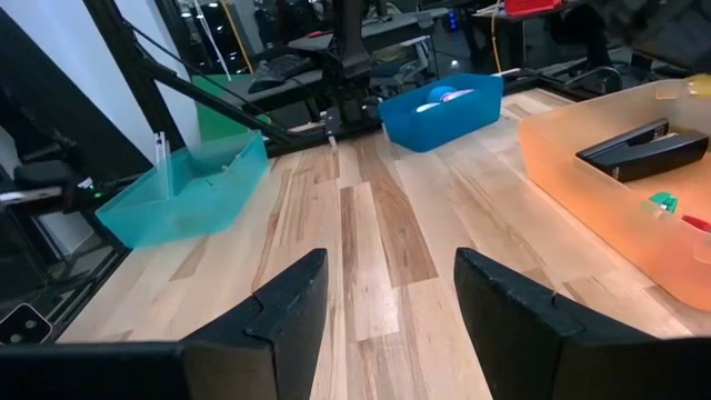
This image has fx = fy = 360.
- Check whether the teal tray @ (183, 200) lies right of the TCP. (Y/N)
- N
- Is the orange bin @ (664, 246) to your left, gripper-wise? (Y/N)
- N
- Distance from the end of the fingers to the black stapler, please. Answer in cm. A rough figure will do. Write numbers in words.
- thirty-eight centimetres
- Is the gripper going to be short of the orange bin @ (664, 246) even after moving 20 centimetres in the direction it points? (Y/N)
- N
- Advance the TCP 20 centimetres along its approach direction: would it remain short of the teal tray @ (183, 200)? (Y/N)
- Y
